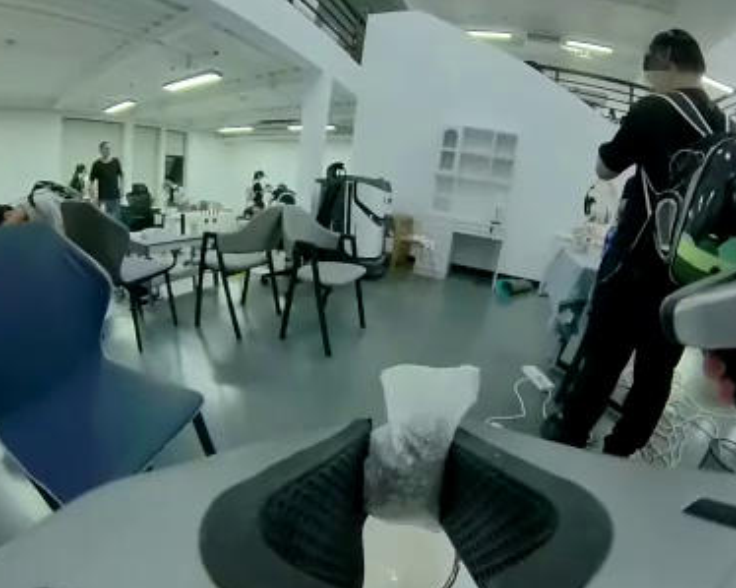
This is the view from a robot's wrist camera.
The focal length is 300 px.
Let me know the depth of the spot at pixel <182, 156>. 7.12 metres
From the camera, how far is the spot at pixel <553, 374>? 2.00 metres
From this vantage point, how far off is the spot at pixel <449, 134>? 4.24 metres
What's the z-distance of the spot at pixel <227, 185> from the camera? 8.09 metres
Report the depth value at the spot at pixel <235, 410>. 1.52 metres
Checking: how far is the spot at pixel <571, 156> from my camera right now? 3.71 metres
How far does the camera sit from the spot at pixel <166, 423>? 0.71 metres
